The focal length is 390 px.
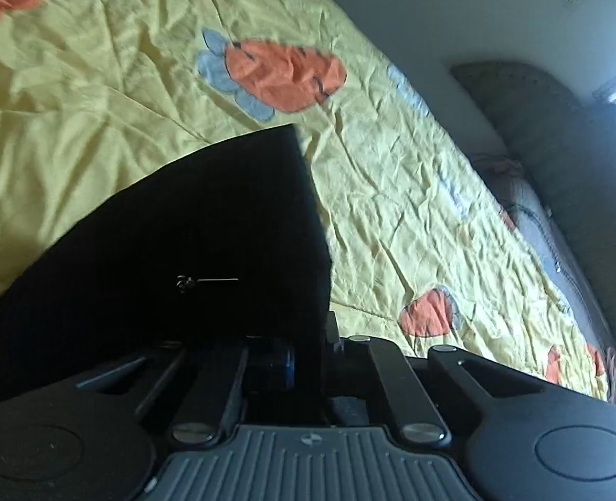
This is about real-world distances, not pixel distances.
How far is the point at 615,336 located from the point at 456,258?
1.769 m

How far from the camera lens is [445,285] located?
388 mm

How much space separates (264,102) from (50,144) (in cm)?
18.4

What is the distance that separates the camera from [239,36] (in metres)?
0.319

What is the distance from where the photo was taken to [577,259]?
136.7 centimetres

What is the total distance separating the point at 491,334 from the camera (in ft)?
1.335

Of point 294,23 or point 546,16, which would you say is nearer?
point 294,23

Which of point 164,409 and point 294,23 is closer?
point 164,409

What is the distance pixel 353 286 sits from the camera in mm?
287

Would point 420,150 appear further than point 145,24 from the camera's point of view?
Yes

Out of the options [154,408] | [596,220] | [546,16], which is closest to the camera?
[154,408]

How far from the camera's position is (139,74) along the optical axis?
0.728 feet

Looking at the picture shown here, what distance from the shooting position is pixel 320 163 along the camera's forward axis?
1.044ft

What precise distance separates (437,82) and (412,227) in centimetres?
109.2

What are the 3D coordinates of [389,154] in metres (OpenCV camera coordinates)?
(0.092, -0.107, 0.427)

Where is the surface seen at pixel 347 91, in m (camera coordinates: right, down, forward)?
(0.046, -0.183, 0.425)

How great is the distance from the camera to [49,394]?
0.065m

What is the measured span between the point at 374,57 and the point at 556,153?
3.345 ft

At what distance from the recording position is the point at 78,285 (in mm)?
123

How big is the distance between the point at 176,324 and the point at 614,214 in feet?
5.470

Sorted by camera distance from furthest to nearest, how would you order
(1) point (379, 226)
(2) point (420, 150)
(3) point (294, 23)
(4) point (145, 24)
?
(2) point (420, 150) > (3) point (294, 23) > (1) point (379, 226) > (4) point (145, 24)

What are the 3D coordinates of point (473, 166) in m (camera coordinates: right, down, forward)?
(0.576, -0.286, 1.261)

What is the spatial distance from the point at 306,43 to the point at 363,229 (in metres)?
0.243
